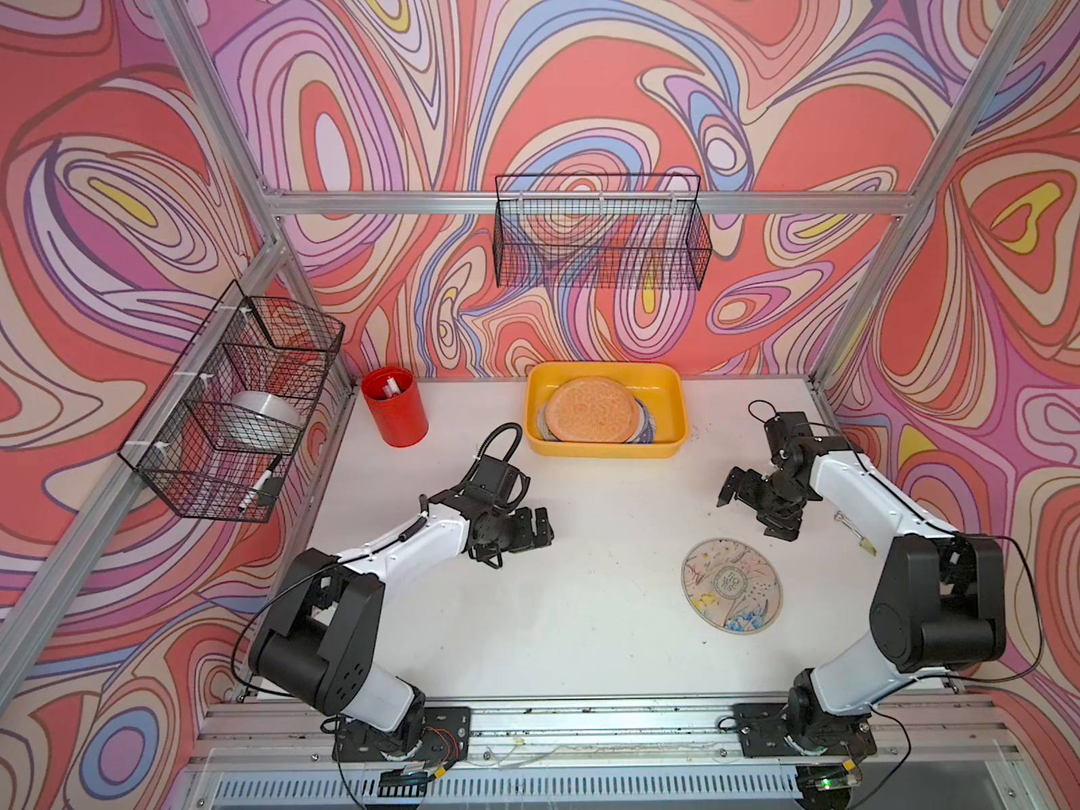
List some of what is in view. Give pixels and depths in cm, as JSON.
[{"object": "red cylindrical cup", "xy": [394, 395], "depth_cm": 102.1}, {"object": "silver tape roll in basket", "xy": [256, 420], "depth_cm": 70.9}, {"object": "beige wave pattern coaster", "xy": [729, 584], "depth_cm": 89.8}]
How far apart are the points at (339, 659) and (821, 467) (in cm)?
58.1
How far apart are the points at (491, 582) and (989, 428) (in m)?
0.86
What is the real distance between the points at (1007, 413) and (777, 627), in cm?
48.5
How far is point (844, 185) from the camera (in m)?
0.91
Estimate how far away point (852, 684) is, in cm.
58.3
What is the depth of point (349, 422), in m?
1.15
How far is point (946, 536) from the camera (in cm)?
48.3
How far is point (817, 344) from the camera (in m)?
1.20
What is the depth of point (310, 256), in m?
1.00
